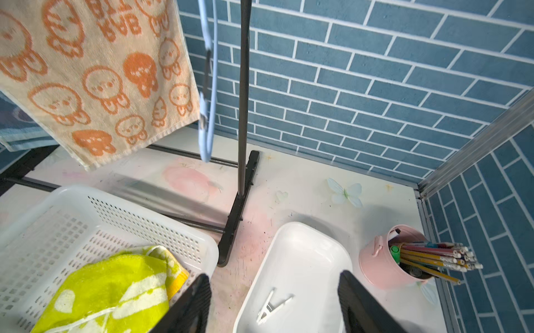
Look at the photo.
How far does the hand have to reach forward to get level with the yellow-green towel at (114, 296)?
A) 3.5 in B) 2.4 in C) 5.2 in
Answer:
C
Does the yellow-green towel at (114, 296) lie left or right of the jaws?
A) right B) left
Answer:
B
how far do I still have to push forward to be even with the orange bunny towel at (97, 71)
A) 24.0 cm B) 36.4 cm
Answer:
A
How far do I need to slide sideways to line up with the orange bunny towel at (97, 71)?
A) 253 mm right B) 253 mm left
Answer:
B
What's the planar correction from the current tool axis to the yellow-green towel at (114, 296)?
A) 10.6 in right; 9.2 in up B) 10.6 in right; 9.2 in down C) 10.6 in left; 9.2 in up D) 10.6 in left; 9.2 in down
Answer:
D
